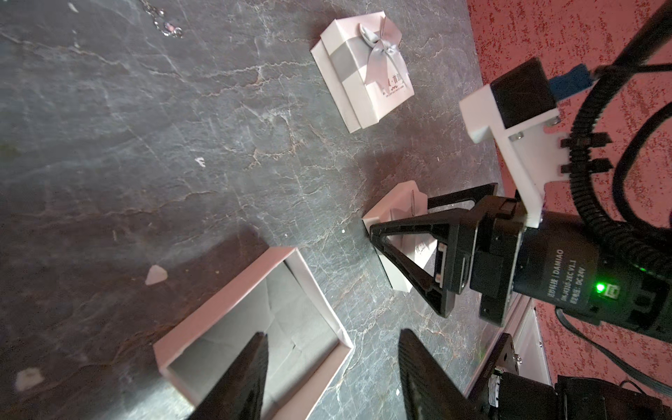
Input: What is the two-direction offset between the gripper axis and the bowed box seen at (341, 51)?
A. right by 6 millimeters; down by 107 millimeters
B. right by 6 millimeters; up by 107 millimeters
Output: B. right by 6 millimeters; up by 107 millimeters
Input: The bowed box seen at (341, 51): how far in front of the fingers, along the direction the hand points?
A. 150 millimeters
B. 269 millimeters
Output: A. 150 millimeters
